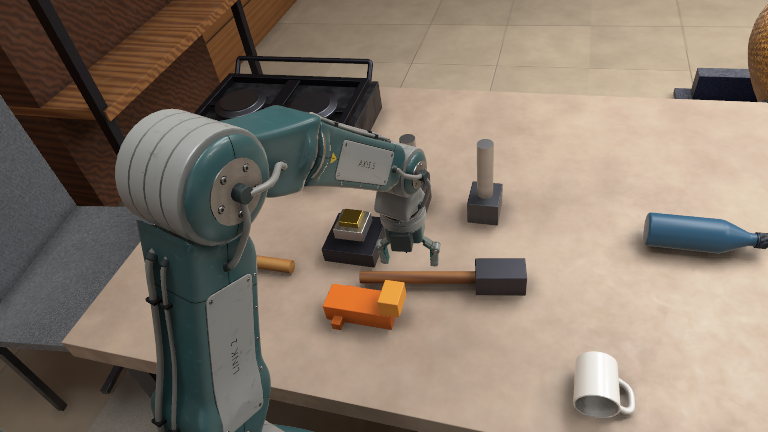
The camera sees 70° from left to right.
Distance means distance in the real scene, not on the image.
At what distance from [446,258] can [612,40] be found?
257.3 centimetres

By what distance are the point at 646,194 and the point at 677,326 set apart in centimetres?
36.5

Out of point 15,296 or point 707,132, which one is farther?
point 15,296

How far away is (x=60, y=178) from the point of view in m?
2.220

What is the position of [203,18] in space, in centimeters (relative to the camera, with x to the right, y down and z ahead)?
(-76.5, -83.7, 234.3)

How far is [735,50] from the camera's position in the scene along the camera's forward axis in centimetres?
297.1

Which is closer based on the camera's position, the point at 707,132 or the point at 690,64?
the point at 707,132

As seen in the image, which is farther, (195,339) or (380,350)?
(380,350)

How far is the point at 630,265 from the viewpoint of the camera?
3.728ft

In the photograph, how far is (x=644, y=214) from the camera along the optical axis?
123.3 centimetres

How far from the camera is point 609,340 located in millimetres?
1019

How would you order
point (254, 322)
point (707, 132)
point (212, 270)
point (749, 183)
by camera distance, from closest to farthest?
point (212, 270)
point (254, 322)
point (749, 183)
point (707, 132)

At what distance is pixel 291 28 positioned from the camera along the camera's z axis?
12.675 ft

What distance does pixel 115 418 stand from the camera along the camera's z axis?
5.996ft

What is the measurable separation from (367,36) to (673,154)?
8.597 feet

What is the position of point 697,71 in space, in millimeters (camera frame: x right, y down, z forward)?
(1478, -681, 2605)

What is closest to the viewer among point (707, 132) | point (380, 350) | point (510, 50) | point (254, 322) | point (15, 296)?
point (254, 322)

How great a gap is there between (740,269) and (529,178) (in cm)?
48.2

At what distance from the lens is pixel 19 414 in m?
1.895

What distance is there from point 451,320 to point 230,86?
3.449ft

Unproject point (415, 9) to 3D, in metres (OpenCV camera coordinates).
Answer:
(0.219, -1.433, 3.837)

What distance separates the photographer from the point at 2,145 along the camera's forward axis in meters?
1.642

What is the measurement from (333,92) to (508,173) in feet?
1.853
